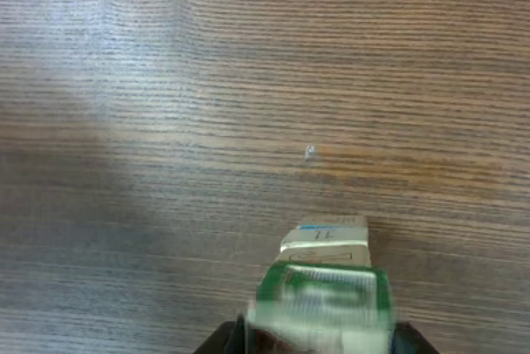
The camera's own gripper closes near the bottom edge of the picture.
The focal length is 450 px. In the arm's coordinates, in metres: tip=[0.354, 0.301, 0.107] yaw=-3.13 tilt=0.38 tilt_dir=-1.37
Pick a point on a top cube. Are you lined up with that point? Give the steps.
Top cube: pixel (319, 312)
Spot straight below the gripper: (316, 343)
Gap right in the image ≈ 0.001 m
Gap up in the image ≈ 0.007 m
Image right, in the arm's axes = (cos(yaw), sin(yaw)) = (cos(-3.13), sin(-3.13)) = (-1.000, -0.012)
Image up, in the arm's axes = (-sin(yaw), cos(yaw)) = (0.012, -1.000)
Move = gap right × image right + gap up × image up = 0.001 × (-1.000, -0.012) + 0.007 × (0.012, -1.000) = (-0.001, -0.007) m
New position = tip + move = (0.354, 0.301) + (-0.001, -0.007) = (0.353, 0.294) m
Distance to move = √((-0.001)² + (-0.007)²) = 0.007 m
Lined up (within 0.02 m)? 0.007 < 0.02, so yes
